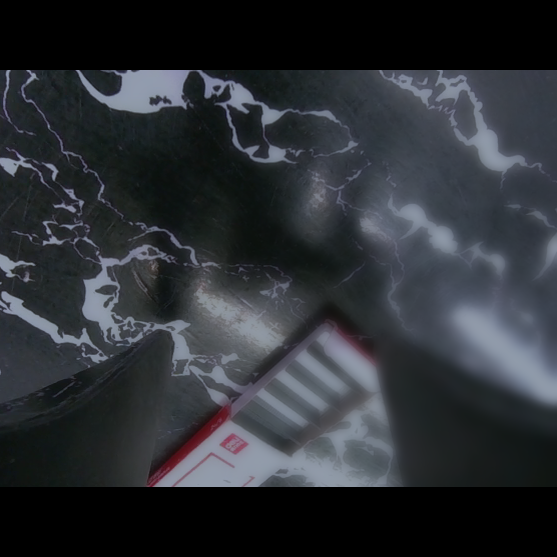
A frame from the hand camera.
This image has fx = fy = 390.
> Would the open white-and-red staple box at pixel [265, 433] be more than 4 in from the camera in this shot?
Yes
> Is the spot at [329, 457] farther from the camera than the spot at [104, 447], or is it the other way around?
The spot at [329, 457]
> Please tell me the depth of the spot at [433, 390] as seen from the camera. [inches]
4 in
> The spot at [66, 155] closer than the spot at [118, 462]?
No
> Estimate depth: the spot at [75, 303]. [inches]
6 in
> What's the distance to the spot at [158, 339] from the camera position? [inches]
5 in
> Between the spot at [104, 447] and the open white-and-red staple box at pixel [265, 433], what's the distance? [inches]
4 in
